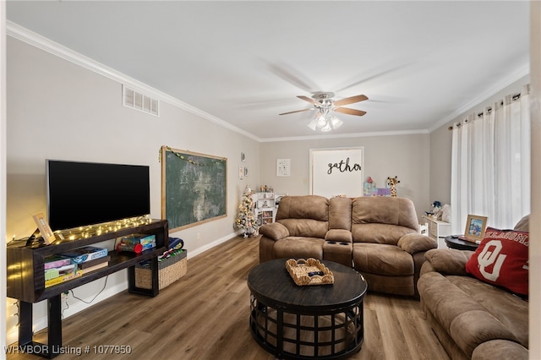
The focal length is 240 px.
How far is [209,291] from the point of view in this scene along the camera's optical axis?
286 centimetres

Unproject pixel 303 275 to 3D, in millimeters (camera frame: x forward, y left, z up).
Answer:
(2031, -273, -798)

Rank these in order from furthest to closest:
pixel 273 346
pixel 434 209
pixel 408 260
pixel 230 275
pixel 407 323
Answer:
1. pixel 434 209
2. pixel 230 275
3. pixel 408 260
4. pixel 407 323
5. pixel 273 346

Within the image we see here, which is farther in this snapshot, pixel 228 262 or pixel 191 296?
pixel 228 262

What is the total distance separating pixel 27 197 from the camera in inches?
79.7

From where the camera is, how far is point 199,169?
4219 mm

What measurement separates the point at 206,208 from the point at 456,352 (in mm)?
3782

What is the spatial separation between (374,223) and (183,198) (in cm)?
293

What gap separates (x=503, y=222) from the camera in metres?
2.71

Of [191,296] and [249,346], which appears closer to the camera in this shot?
[249,346]

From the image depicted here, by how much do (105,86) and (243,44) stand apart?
5.40 feet

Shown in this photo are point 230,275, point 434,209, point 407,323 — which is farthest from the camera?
point 434,209

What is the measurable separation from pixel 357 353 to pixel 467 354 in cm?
73

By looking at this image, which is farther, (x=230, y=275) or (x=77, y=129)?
(x=230, y=275)

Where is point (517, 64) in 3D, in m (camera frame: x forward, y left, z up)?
(2.48, -2.53, 1.18)

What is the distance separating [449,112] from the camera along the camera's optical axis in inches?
167

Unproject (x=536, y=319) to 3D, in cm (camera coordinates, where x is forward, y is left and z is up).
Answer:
(50, -55, -29)

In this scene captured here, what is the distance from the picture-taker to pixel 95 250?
218 centimetres

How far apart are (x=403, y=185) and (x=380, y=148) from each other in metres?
1.04

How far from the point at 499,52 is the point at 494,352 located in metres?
2.52

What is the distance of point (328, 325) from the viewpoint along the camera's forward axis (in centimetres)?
216

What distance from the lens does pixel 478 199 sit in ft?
10.5

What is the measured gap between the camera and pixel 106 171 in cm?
238
